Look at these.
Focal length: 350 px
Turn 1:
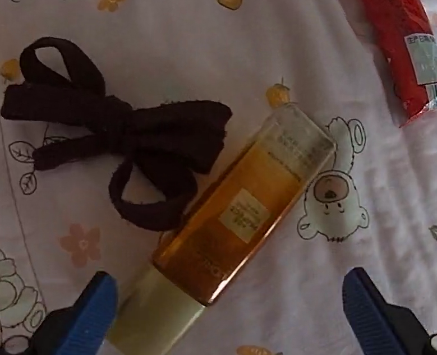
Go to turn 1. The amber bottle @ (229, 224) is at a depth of 0.12 m.
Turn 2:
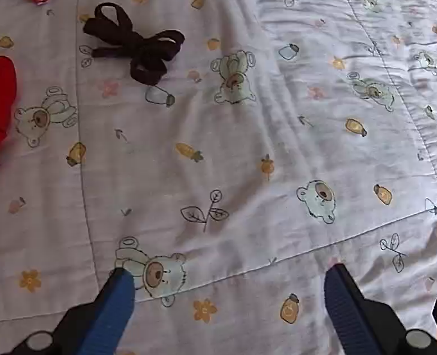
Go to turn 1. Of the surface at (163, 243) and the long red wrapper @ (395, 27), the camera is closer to the surface at (163, 243).
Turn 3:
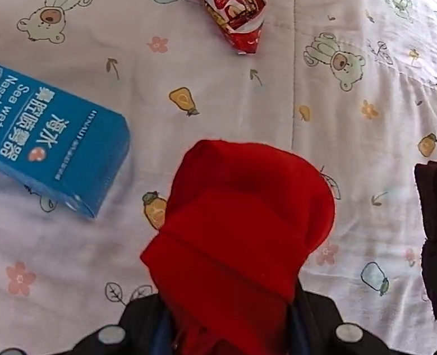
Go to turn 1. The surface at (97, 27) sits 0.16 m from the camera.
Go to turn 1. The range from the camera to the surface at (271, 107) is 0.16 m.
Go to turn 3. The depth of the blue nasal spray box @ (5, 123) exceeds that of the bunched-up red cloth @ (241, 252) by 0.06 m.
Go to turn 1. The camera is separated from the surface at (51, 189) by 0.14 m.
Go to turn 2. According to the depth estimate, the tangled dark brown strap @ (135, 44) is 0.30 m from the camera.
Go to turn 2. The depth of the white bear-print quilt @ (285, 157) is 0.29 m.
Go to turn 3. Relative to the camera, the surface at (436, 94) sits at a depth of 0.29 m.
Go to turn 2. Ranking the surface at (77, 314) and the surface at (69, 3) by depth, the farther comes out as the surface at (69, 3).
